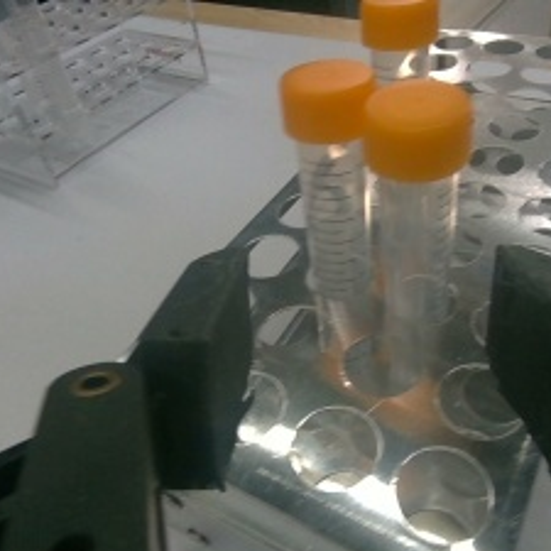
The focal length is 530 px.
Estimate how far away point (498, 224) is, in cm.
15.8
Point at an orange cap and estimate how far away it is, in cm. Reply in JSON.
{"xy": [326, 86], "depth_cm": 10.8}
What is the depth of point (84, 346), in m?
0.24
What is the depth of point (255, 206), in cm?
29.9
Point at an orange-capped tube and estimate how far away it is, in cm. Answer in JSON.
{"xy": [402, 55], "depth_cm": 14.1}
